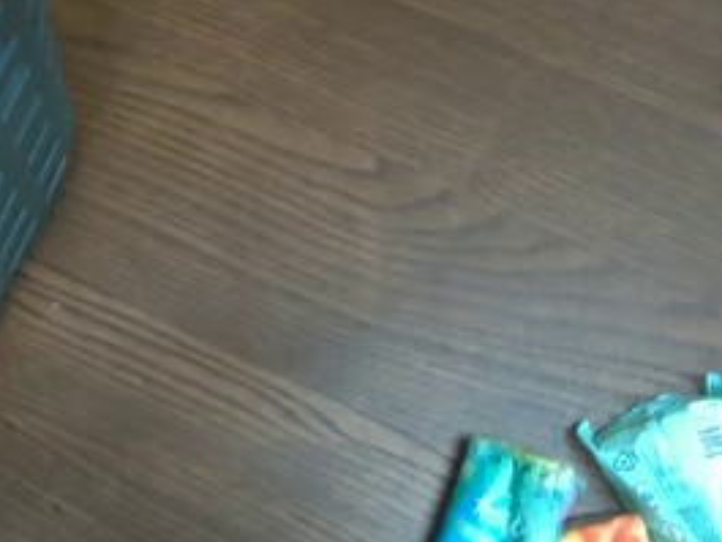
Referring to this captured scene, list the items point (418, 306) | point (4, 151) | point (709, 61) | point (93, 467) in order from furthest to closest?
point (709, 61)
point (418, 306)
point (93, 467)
point (4, 151)

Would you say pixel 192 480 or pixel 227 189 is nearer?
pixel 192 480

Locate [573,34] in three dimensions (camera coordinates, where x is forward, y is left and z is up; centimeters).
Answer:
(48.1, -11.4, 12.8)

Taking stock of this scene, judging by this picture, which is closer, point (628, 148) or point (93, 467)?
point (93, 467)

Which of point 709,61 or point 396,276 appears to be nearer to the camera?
point 396,276

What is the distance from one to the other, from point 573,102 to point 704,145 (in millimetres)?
72

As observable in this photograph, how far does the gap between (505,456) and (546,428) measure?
0.122ft

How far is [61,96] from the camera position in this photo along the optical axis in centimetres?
35.5

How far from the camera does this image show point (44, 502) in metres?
0.402

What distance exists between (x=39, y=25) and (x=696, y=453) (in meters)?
0.331

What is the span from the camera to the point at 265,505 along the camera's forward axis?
41.0cm

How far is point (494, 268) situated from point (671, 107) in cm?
13.4

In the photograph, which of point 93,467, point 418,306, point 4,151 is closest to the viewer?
point 4,151

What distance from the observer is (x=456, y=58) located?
18.60 inches

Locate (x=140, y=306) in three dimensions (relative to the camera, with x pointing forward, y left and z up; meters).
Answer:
(0.427, 0.108, -0.017)

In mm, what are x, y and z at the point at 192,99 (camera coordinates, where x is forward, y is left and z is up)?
(455, 88, 89)

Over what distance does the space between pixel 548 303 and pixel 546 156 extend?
7.8 centimetres

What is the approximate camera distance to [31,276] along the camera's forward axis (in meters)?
0.426

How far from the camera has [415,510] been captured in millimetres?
414

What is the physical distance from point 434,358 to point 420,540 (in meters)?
0.086

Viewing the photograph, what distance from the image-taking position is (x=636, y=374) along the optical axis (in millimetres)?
438

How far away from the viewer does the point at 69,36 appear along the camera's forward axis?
1.503ft

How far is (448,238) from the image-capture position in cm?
44.8
